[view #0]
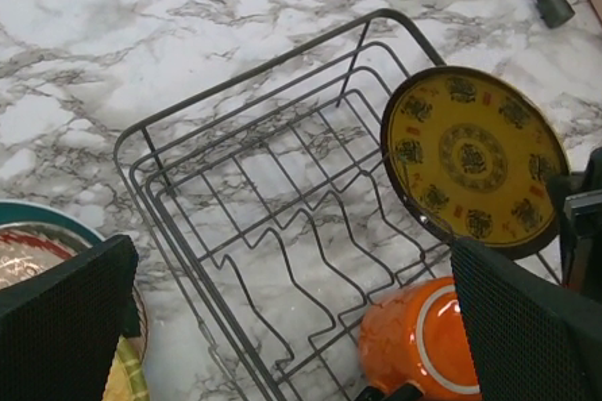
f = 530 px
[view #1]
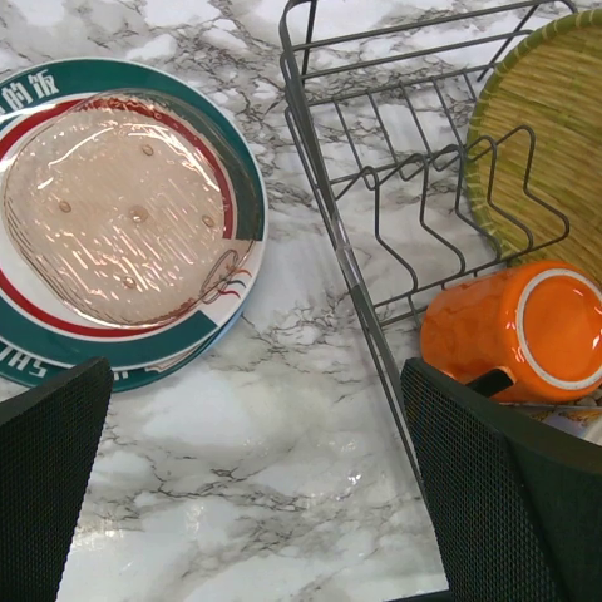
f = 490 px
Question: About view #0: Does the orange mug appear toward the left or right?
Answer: Right.

